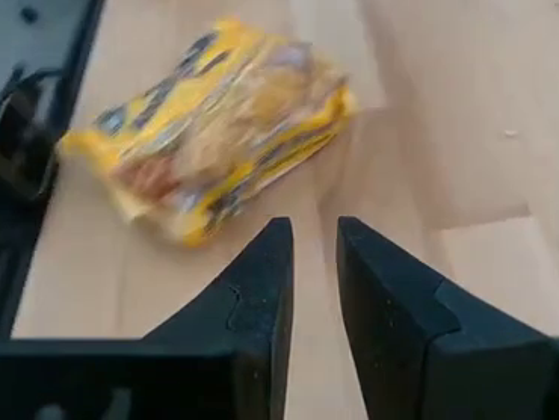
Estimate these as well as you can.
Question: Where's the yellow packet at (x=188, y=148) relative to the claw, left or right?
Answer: left

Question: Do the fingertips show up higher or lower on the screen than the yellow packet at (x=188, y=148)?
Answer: lower

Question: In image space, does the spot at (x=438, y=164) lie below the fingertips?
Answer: no

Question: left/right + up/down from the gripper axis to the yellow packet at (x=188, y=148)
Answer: 5.0 cm left, 2.2 cm down

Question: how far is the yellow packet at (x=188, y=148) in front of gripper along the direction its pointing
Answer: 11.7 cm

